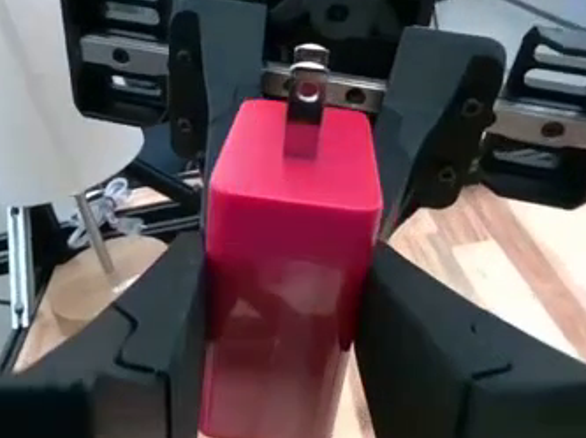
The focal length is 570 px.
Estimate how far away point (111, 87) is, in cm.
21.8
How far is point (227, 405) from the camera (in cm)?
10.2
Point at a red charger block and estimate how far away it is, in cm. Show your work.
Position in the image: (293, 210)
Endpoints: (209, 268), (361, 286)
Size in pixels = sqrt((361 - 209)^2 + (286 - 268)^2) = 153 px
Actual size ≈ 2.4 cm
Depth = focal length * actual size / size in pixels = 570 * 2.4 / 153 = 8.9 cm
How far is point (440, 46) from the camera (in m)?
0.16
